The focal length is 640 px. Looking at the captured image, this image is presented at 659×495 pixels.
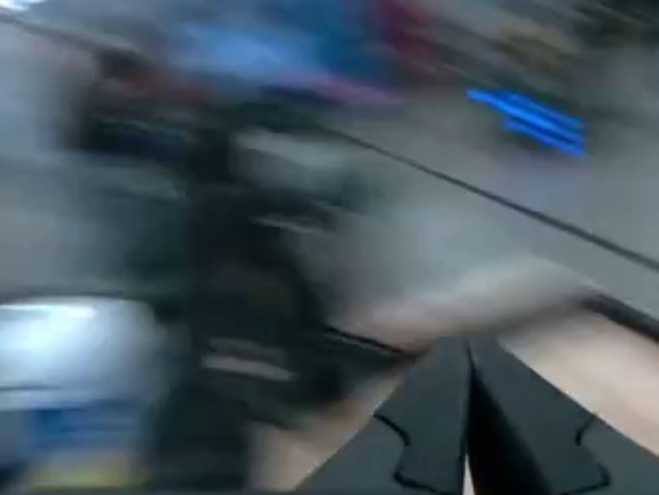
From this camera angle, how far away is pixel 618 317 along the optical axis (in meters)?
0.726

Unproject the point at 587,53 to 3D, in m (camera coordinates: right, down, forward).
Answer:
(1.817, -1.365, 4.286)

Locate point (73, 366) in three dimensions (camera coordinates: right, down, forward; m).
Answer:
(-0.202, 0.095, 0.532)

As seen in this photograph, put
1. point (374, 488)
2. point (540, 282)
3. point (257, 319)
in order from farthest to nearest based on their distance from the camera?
point (540, 282) → point (257, 319) → point (374, 488)

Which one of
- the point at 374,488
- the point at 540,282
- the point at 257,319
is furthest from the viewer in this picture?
the point at 540,282

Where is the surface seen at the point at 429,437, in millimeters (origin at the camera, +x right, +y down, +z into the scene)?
(11, 21, 68)

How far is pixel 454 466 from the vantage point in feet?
0.204

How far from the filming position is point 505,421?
0.075m

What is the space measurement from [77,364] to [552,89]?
439.7 centimetres

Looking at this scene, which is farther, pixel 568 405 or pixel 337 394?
pixel 337 394

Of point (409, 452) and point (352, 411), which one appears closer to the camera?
point (409, 452)

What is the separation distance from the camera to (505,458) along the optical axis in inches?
2.97

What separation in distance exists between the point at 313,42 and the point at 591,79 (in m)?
3.852

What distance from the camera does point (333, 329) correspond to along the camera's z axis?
31.12 inches

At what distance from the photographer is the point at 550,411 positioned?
7.3 centimetres

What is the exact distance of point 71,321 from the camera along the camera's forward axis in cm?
54.1

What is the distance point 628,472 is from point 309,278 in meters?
0.670

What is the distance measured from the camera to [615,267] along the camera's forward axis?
9.058 feet

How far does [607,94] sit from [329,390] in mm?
4277

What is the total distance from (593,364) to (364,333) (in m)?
0.283

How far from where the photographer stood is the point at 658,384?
60.2 cm
